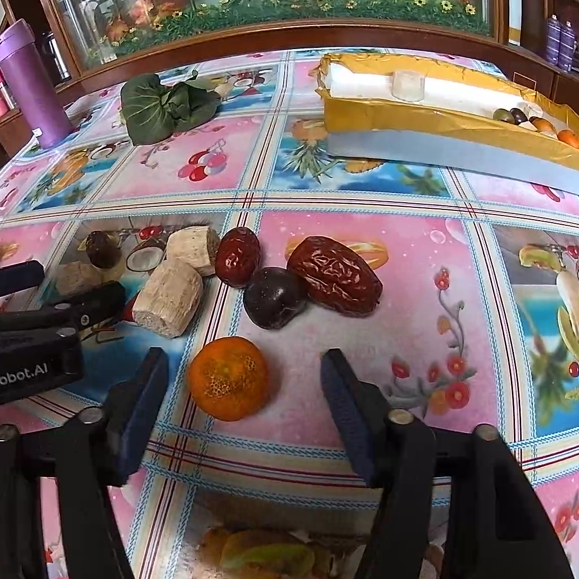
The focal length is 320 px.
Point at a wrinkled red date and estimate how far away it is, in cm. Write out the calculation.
Position in the image: (343, 284)
Opposite edges: (319, 303), (351, 250)
Apparent size = √((351 - 319)² + (303 - 250)²) = 62 px
True size ≈ 2.7 cm
Depth = focal length · true size / apparent size = 320 · 2.7 / 62 = 13.9 cm
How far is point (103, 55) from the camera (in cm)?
107.1
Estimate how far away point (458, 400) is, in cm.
10.1
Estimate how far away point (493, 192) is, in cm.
16.7
